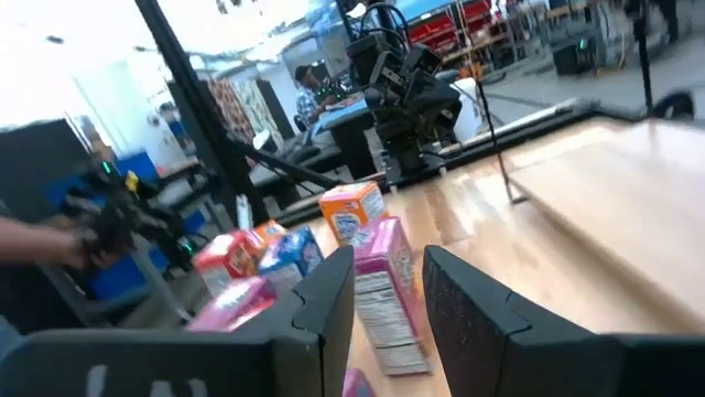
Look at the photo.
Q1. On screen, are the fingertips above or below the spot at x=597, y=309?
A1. The fingertips appear above the spot at x=597, y=309 in the picture.

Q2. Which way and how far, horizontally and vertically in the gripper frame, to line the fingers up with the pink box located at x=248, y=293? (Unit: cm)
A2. Aligning the claw with the pink box located at x=248, y=293 in the tool frame takes 10.4 cm left and 13.2 cm down.

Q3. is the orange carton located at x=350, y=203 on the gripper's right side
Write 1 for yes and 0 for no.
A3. 0

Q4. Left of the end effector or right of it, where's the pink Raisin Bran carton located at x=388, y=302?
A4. The pink Raisin Bran carton located at x=388, y=302? right.

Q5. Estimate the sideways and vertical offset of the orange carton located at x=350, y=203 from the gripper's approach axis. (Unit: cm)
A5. The in-plane displacement from the gripper axis to the orange carton located at x=350, y=203 amounts to 1.4 cm left and 9.9 cm down.

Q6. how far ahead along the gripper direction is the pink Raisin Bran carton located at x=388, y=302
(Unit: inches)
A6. Looks like 5.3 in.

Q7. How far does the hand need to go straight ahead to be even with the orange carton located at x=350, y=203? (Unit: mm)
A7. Roughly 305 mm ahead of the tips.

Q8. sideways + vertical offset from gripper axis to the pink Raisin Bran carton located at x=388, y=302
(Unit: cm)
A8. The gripper should go 1.6 cm right and 11.6 cm down.

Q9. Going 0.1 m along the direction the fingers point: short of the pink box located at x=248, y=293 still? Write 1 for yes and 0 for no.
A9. 1

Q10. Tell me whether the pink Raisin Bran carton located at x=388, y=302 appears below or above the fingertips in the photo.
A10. The pink Raisin Bran carton located at x=388, y=302 appears below the fingertips in the photo.

